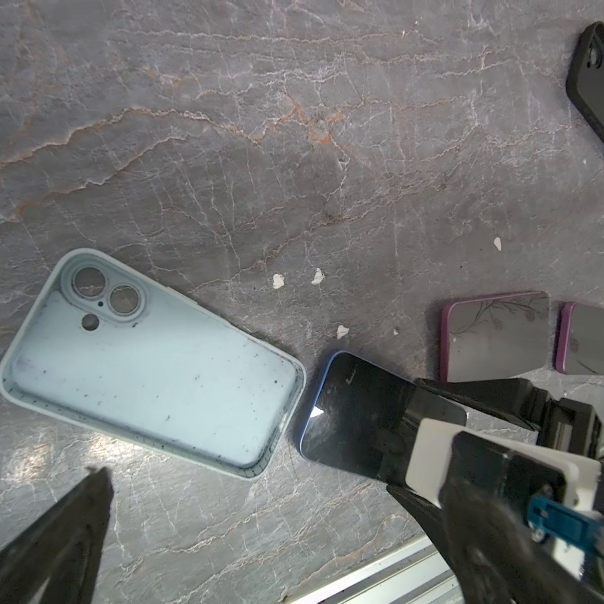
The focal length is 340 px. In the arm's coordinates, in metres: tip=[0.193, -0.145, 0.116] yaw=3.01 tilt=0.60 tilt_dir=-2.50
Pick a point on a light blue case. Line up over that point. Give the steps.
Light blue case: pixel (163, 378)
Spot straight below the gripper: (188, 382)
Offset right in the picture ≈ -0.014 m
Offset up in the picture ≈ 0.003 m
Picture right, in the arm's axes = (cos(yaw), sin(yaw)) = (cos(3.01), sin(3.01)) = (-0.991, 0.131)
Picture up, in the arm's axes = (-sin(yaw), cos(yaw)) = (-0.131, -0.991)
Move = offset right × picture right + offset up × picture up = -0.014 × (-0.991, 0.131) + 0.003 × (-0.131, -0.991) = (0.013, -0.005) m
Target = tip + move = (0.193, -0.145) + (0.013, -0.005) = (0.206, -0.150) m
Distance to move = √(0.013² + (-0.005)²) = 0.014 m
Lined up already (within 0.02 m)? 0.014 < 0.02, so yes
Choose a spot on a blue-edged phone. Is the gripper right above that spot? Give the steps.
Blue-edged phone: pixel (368, 409)
Spot straight below the gripper: (188, 382)
Offset right in the picture ≈ 0.122 m
Offset up in the picture ≈ -0.032 m
Picture right, in the arm's axes = (cos(yaw), sin(yaw)) = (cos(3.01), sin(3.01)) = (-0.991, 0.131)
Picture up, in the arm's axes = (-sin(yaw), cos(yaw)) = (-0.131, -0.991)
Move = offset right × picture right + offset up × picture up = 0.122 × (-0.991, 0.131) + (-0.032) × (-0.131, -0.991) = (-0.117, 0.048) m
Target = tip + move = (0.193, -0.145) + (-0.117, 0.048) = (0.076, -0.097) m
Distance to move = √((-0.117)² + 0.048²) = 0.126 m
Lined up (within 0.02 m)? 0.126 ≥ 0.02, so no
